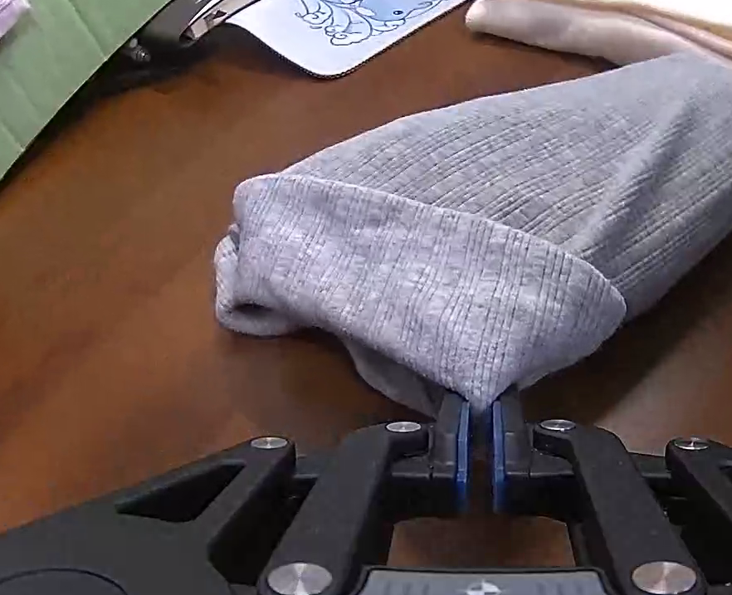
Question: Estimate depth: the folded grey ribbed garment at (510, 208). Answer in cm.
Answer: Around 17.1 cm.

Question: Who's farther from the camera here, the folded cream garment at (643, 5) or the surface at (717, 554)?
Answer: That would be the folded cream garment at (643, 5).

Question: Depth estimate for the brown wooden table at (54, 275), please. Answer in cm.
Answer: The depth is 28.6 cm.

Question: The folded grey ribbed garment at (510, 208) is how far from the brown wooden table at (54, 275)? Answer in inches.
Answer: About 9.2 in apart.

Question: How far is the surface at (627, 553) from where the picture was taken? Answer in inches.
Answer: It's roughly 2.5 in from the lens.

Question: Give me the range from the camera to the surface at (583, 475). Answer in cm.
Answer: 8.7 cm, roughly.

